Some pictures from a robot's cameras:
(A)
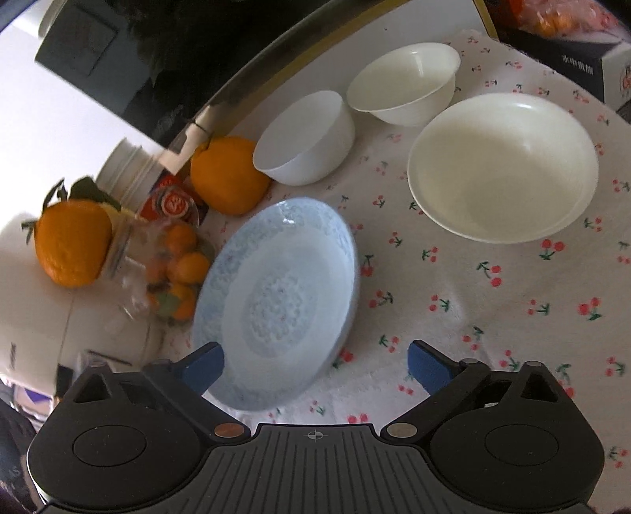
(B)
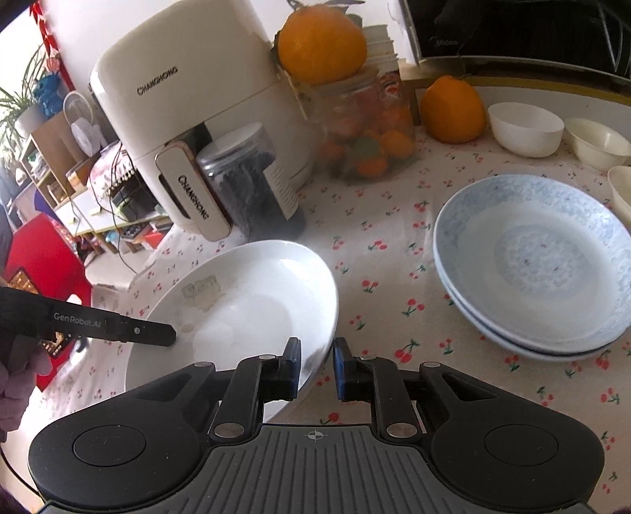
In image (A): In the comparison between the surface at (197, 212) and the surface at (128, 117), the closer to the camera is the surface at (128, 117).
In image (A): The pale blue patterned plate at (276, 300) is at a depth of 24.3cm.
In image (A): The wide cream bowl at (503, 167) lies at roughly 16.5cm from the camera.
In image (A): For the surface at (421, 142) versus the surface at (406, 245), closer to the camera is the surface at (421, 142).
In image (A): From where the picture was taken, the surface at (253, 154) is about 28.9cm away.
